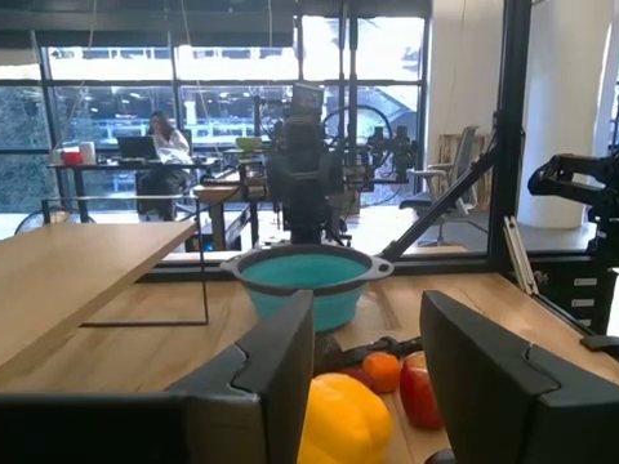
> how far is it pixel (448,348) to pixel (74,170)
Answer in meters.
About 4.37 m
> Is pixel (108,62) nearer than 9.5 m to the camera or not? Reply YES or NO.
YES
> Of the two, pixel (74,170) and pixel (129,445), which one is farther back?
Pixel (74,170)
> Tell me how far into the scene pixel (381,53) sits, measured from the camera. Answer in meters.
About 3.74 m
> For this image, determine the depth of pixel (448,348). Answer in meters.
About 0.08 m
